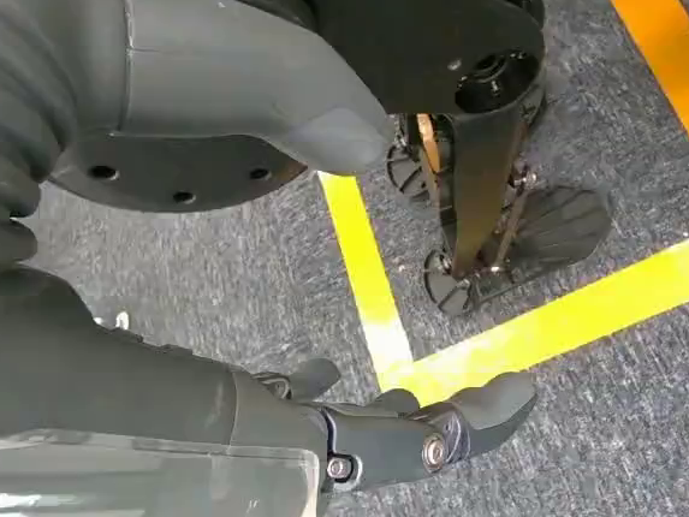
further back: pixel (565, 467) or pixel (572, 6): pixel (572, 6)
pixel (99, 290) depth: 1104 mm
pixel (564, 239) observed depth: 607 mm
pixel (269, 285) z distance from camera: 865 mm
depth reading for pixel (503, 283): 643 mm
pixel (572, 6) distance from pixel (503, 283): 386 mm
